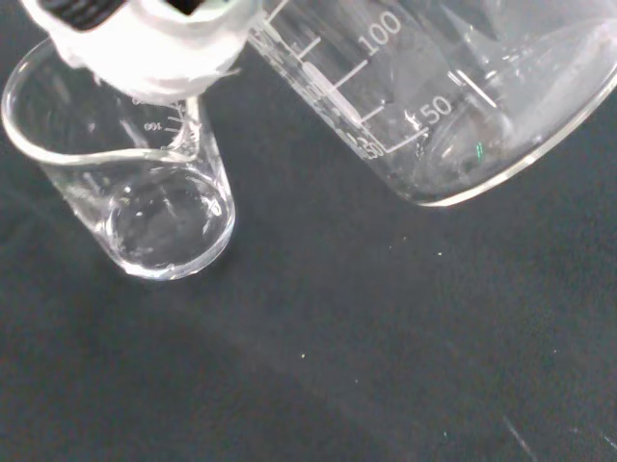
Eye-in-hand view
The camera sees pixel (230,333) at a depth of 0.261m.
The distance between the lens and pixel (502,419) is 0.240m.
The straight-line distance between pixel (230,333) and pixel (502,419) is 0.119m.
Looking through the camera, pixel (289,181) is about 0.303m away.
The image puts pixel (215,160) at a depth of 0.260m.
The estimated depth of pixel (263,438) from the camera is 0.238m.
